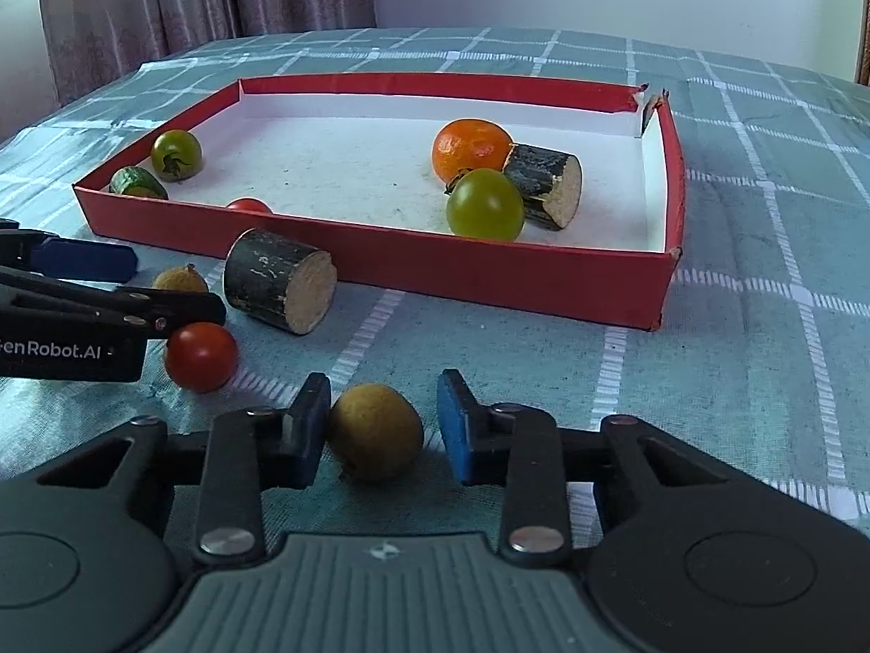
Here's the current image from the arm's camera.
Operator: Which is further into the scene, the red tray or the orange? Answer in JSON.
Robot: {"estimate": "red tray"}
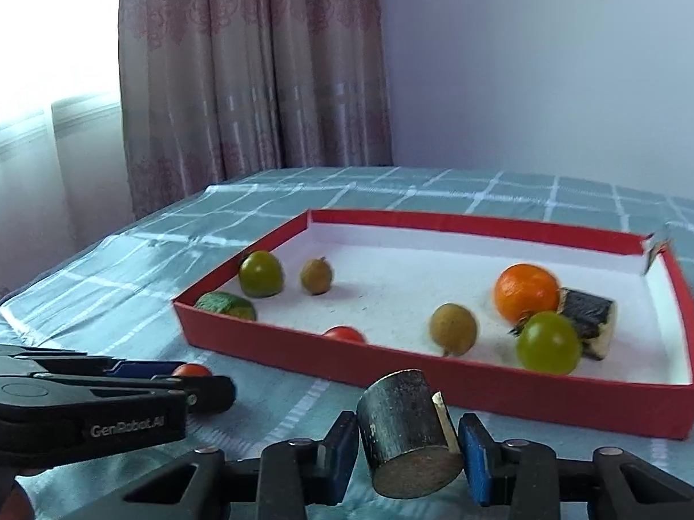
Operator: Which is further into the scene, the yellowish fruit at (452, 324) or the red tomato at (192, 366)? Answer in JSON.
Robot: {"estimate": "yellowish fruit"}
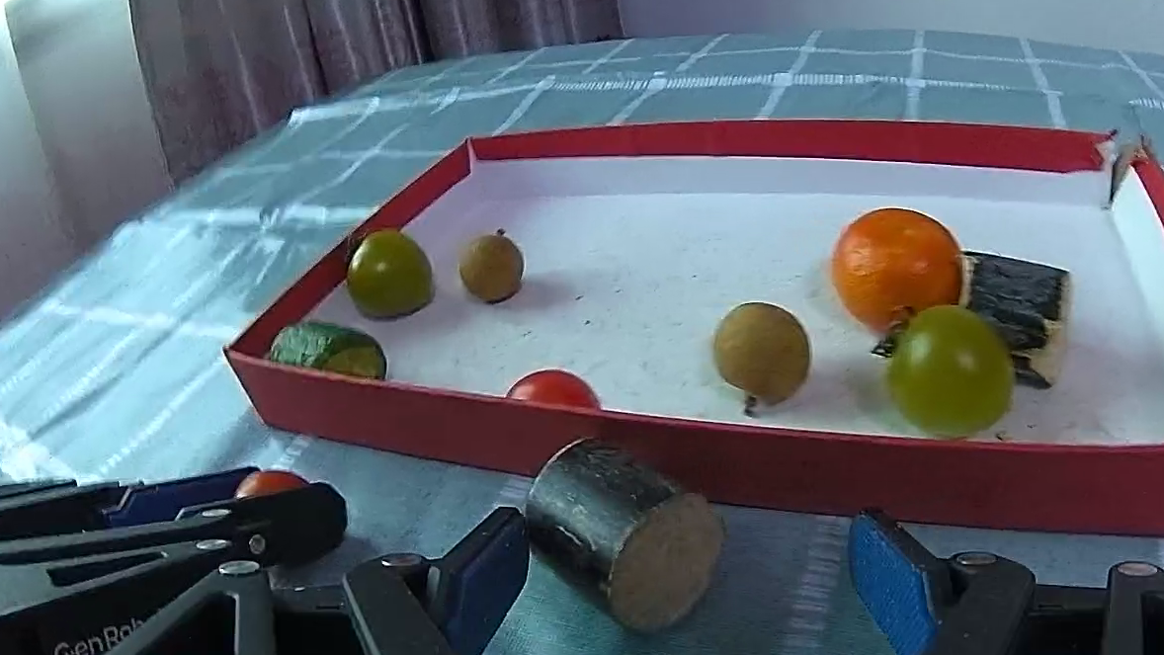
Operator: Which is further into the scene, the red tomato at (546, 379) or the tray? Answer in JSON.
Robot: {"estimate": "tray"}
